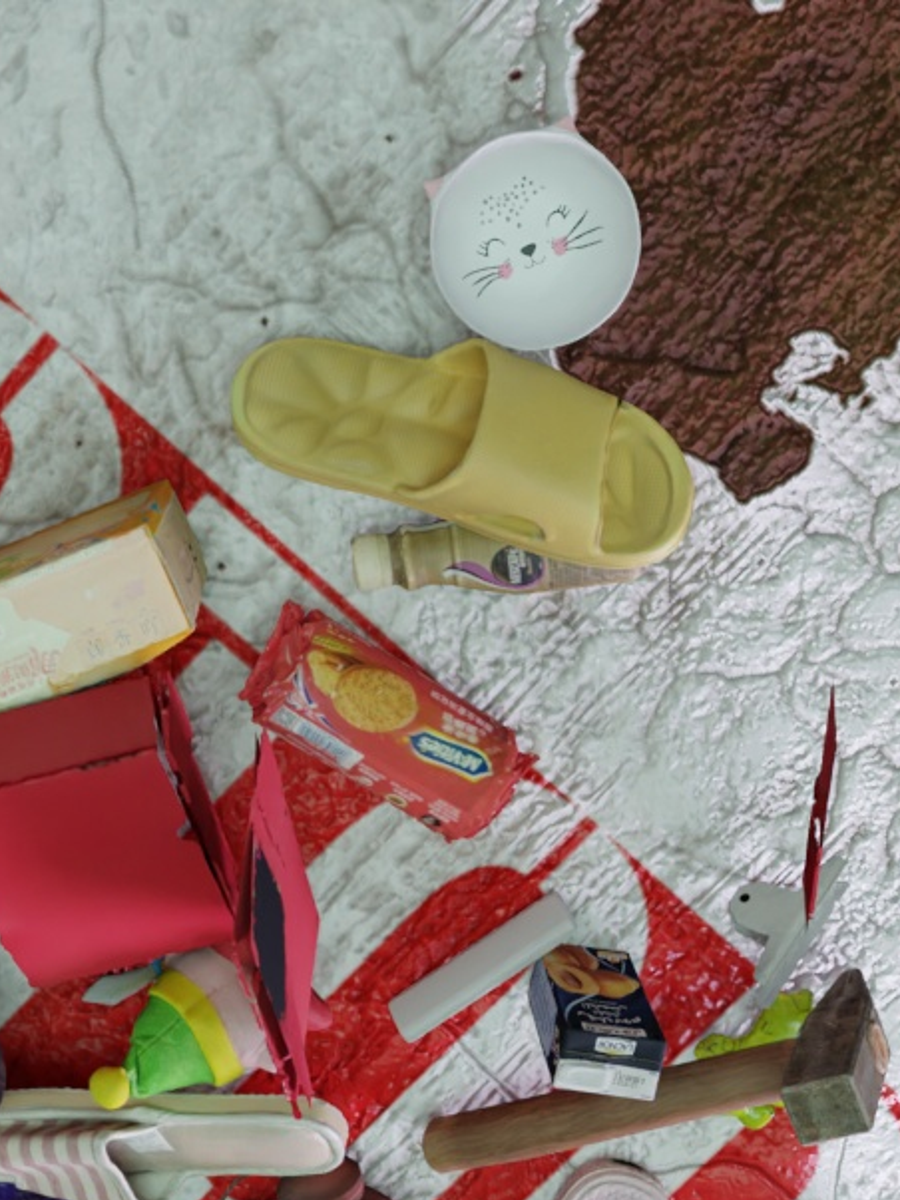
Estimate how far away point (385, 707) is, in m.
1.032
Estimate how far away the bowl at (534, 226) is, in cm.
100.4
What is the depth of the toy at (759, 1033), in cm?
116.6
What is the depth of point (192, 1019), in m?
1.052
